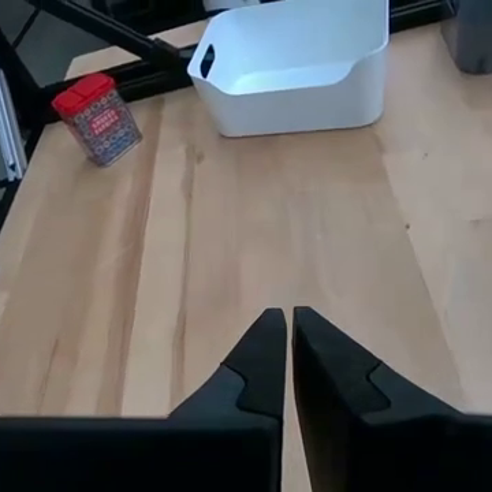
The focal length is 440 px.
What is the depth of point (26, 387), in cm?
35.9
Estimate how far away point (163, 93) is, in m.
0.599
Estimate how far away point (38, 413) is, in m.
0.341
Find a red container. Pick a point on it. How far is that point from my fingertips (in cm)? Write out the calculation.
Where the fingertips would meet: at (286, 322), depth ≈ 10.9 cm
Red container: at (92, 108), depth ≈ 47.9 cm
Ahead = object depth - fingertip depth = 47.9 - 10.9 = 37.0 cm
Right of the fingertips ≈ -17.5 cm
Down from the fingertips ≈ -16.9 cm
Distance = √(ahead² + right² + down²) = √(37.0² + (-17.5)² + (-16.9)²) = 44.3 cm
